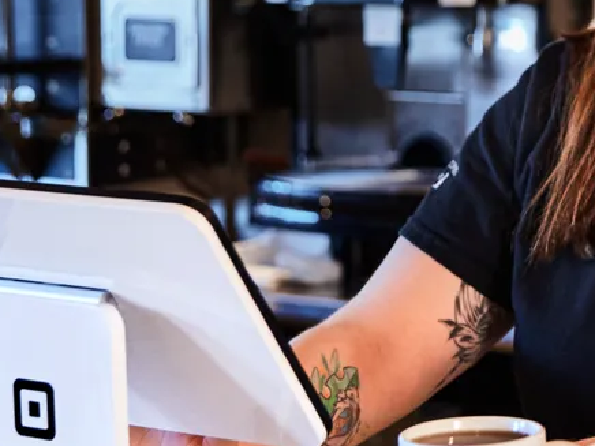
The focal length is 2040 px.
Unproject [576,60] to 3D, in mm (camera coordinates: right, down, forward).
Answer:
(270, -157, 1956)

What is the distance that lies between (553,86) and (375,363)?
0.33 m

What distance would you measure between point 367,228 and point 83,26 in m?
0.80

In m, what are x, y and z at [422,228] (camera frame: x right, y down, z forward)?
(0.12, 0.01, 1.95)

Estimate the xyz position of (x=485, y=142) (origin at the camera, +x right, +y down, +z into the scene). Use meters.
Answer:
(0.18, -0.08, 1.96)

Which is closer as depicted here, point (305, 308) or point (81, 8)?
point (305, 308)

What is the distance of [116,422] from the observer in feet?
4.53

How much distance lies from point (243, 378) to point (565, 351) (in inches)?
21.9

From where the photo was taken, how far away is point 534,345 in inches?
74.1

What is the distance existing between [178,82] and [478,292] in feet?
5.16

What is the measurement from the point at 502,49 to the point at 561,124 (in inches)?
50.8

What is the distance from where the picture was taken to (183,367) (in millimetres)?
1396

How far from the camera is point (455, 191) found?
6.40 feet

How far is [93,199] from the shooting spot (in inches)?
51.9

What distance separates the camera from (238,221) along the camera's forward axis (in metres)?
3.56

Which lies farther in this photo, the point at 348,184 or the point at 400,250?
the point at 348,184

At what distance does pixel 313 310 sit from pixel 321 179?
0.92 ft

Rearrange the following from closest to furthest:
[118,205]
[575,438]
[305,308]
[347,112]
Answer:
[118,205], [575,438], [305,308], [347,112]

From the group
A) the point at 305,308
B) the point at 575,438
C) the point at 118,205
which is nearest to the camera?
the point at 118,205

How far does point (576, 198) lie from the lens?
1856 mm

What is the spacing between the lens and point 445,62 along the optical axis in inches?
129

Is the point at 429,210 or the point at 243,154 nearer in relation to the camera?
the point at 429,210

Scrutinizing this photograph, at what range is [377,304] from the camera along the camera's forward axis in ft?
6.22
